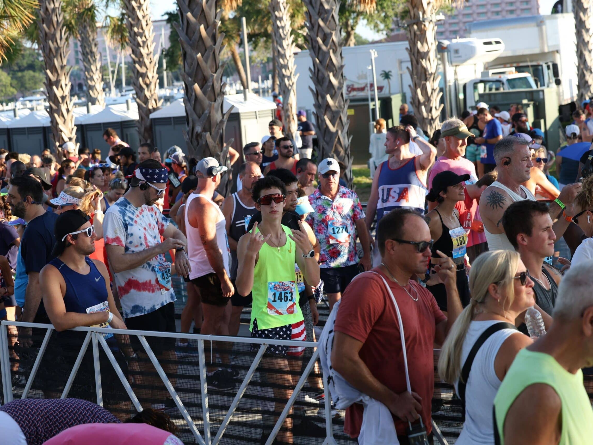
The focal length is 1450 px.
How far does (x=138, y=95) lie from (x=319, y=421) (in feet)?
84.0

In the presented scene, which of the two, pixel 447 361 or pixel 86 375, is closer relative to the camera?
pixel 447 361

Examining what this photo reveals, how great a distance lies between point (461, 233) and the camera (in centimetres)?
1111

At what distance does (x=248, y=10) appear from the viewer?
233 ft

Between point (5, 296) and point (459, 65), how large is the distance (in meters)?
30.5

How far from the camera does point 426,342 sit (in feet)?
22.1

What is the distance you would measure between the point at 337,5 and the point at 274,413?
14.1 m

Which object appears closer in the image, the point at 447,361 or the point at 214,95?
the point at 447,361

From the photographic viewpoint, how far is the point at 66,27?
50840mm

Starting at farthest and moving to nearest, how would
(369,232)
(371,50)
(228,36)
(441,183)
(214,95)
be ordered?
(228,36) → (371,50) → (214,95) → (369,232) → (441,183)

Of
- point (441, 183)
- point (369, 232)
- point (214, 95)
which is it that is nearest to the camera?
point (441, 183)

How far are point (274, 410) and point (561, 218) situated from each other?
3.89 meters

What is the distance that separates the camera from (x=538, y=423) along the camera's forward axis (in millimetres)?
4136

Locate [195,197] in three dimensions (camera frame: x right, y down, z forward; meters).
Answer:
(-0.88, -0.22, 12.61)

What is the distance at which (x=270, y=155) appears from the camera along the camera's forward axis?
25.0 metres

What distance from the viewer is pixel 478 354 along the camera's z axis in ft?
18.2

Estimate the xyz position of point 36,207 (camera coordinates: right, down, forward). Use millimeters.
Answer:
(-2039, -118, 11367)

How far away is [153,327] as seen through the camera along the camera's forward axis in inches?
436

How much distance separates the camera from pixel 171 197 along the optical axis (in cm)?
1911

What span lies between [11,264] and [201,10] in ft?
14.0

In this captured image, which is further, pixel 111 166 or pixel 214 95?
pixel 111 166

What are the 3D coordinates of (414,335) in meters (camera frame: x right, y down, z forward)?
(0.53, 0.51, 6.54)

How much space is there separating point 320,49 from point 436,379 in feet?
48.0
